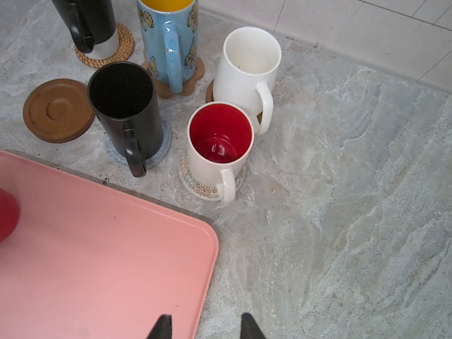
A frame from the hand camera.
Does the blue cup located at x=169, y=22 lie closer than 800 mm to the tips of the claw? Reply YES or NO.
YES

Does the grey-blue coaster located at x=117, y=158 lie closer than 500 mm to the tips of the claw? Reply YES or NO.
YES

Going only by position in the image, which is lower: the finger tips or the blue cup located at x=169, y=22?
the finger tips

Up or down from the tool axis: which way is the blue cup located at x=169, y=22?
up

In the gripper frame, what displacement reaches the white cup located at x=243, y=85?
right 63 mm, then up 85 mm, then forward 280 mm

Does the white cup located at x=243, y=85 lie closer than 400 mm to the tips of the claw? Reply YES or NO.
YES

